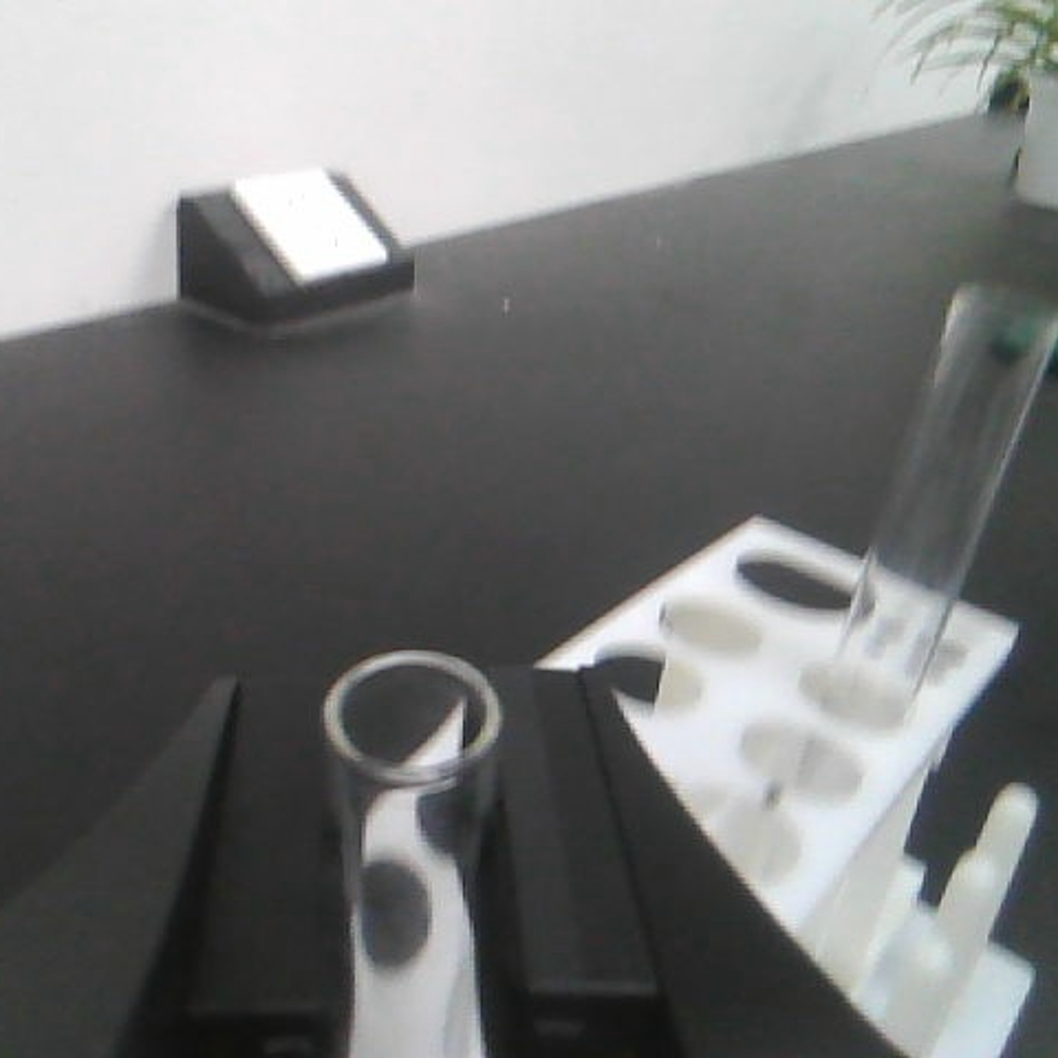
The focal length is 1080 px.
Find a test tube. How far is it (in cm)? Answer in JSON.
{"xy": [997, 336], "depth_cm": 18.8}
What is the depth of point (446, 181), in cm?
91.2
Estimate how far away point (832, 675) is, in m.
0.231
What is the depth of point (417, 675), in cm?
10.6
